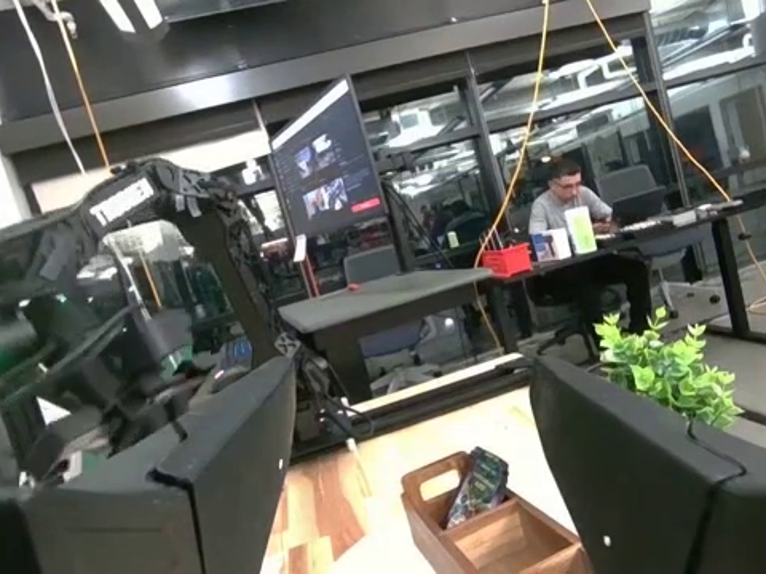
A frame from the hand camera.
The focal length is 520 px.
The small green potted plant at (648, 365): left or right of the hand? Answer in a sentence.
With respect to the fingers, the small green potted plant at (648, 365) is located on the right.
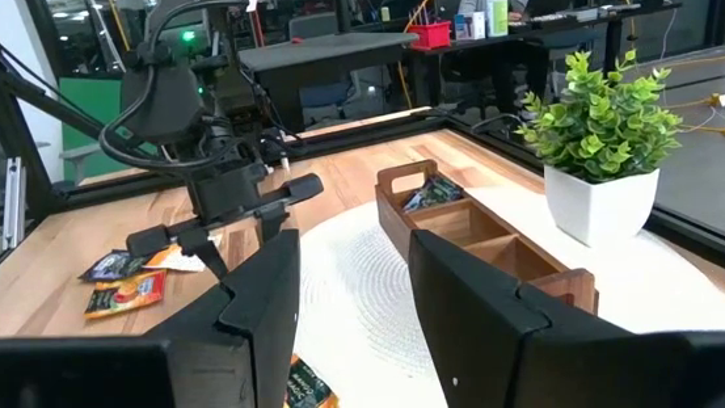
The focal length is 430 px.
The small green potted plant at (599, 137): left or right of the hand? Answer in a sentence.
With respect to the fingers, the small green potted plant at (599, 137) is located on the right.
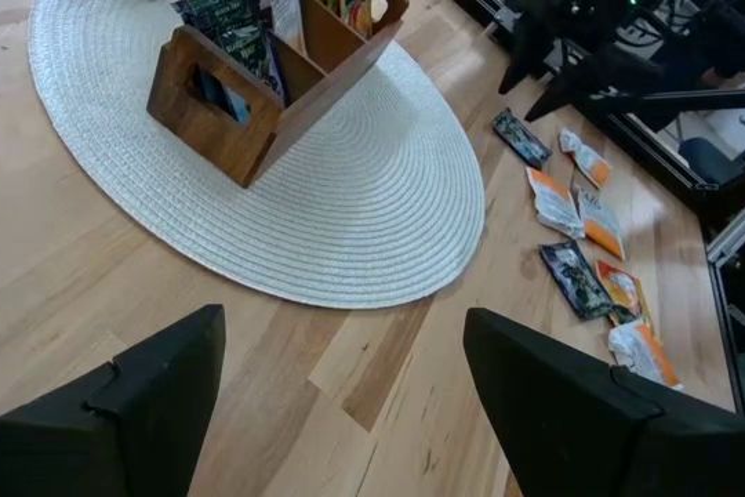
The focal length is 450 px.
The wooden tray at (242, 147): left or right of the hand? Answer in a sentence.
With respect to the fingers, the wooden tray at (242, 147) is located on the left.
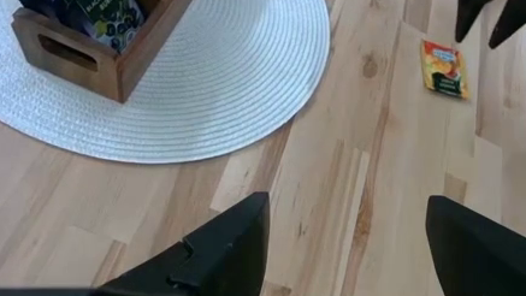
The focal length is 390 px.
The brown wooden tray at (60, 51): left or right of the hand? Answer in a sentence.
With respect to the fingers, the brown wooden tray at (60, 51) is located on the left.
